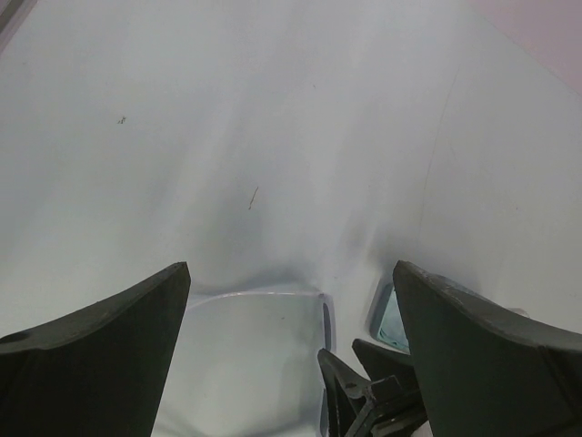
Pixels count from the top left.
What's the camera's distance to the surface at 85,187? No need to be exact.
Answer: 30 cm
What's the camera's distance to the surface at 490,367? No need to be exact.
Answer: 8 cm
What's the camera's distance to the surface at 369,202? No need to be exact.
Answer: 40 cm
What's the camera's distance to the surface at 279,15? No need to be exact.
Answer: 38 cm
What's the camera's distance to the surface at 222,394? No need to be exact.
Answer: 33 cm
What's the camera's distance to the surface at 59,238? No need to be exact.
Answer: 29 cm
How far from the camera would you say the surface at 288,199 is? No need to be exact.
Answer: 37 cm
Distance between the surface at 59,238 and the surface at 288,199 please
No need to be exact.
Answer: 21 cm
